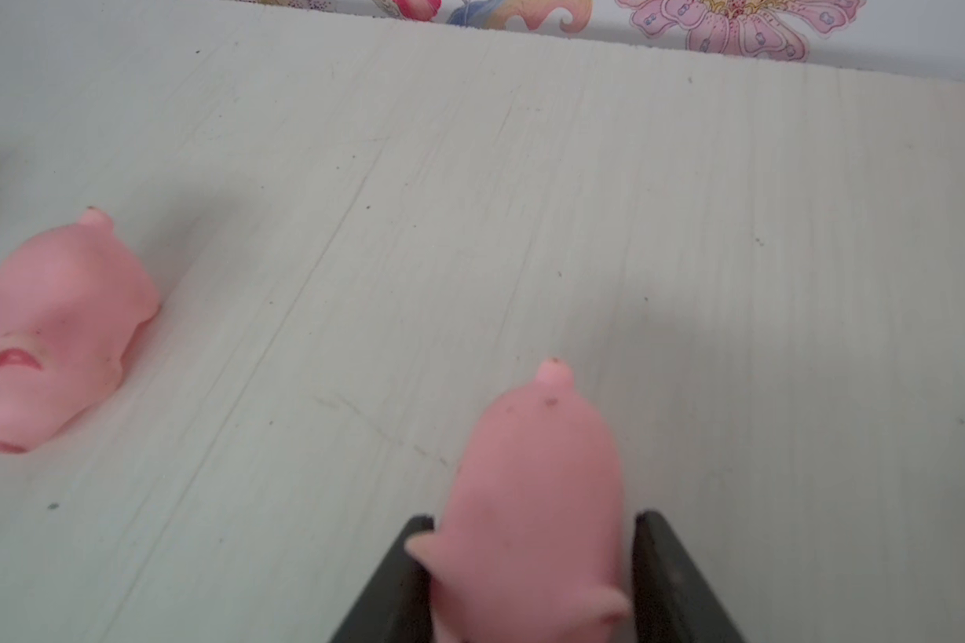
What's the lateral misalignment of the pink pig at 29,349 relative to the jaws, in cm?
Answer:
left: 9.9 cm
how far in front of the tool tip is the pink pig at 29,349, along the approach
(in cm)
Answer:
2.0 cm
